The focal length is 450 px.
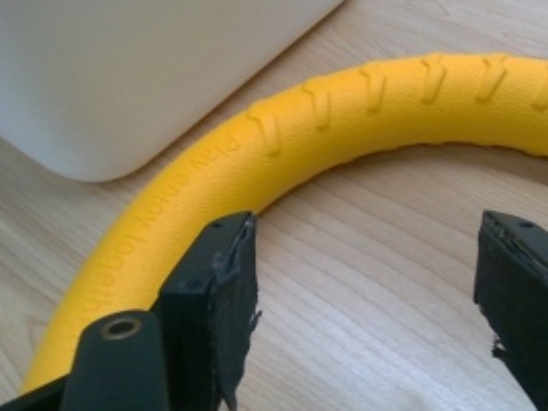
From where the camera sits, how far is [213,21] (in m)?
0.214

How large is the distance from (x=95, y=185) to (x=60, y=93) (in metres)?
0.058

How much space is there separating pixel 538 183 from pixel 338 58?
13.6 cm

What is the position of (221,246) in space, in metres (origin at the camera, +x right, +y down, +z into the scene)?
(-0.010, 0.008, 0.087)

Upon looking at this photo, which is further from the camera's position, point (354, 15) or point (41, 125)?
point (354, 15)

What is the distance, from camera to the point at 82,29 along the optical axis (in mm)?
173

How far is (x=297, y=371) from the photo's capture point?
16.1cm

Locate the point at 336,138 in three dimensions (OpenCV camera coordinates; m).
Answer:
(0.027, -0.029, 0.190)

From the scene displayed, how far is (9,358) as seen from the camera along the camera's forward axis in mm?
183

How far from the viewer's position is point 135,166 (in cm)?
22.5

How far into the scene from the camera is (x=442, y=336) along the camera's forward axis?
0.523 ft

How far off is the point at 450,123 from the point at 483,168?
0.032 metres

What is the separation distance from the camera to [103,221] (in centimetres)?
21.7

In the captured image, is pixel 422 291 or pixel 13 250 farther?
pixel 13 250

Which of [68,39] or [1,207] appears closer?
[68,39]

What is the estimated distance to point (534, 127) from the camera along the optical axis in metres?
0.177

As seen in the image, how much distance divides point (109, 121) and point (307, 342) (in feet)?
0.406
